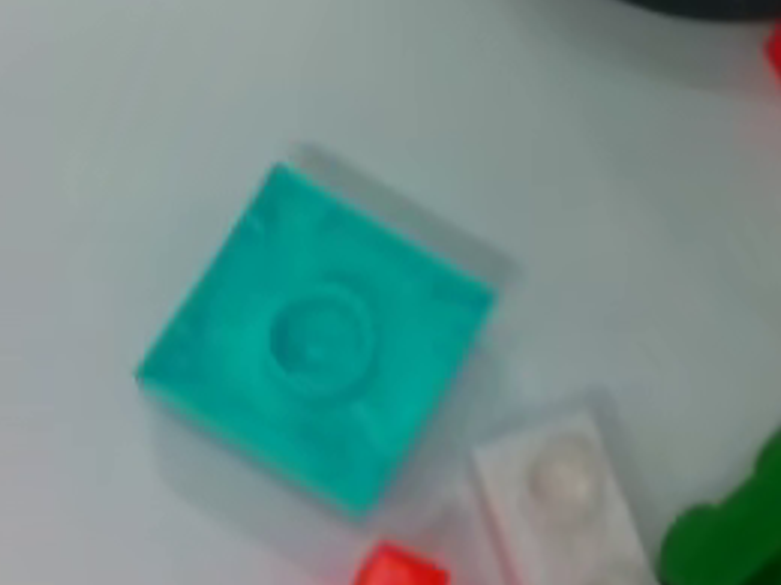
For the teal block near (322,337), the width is 3.2 centimetres.
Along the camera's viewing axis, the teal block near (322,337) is 22.1 centimetres out.
